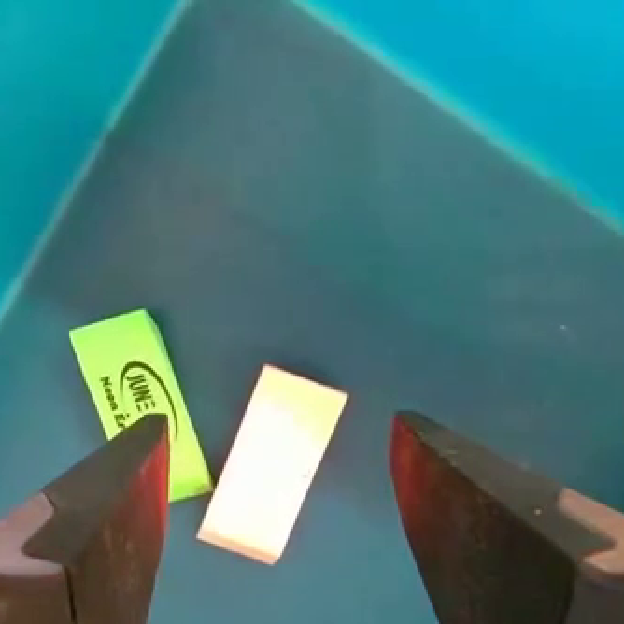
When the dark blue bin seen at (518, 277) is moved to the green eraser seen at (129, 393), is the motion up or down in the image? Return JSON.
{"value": "down"}

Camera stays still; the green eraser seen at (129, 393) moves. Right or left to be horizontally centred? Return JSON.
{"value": "right"}

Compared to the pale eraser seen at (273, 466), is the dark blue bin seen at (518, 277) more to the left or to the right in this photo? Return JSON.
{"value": "right"}

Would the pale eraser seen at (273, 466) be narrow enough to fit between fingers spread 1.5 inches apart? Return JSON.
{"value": true}

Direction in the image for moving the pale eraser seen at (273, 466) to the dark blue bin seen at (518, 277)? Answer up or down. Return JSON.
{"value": "up"}

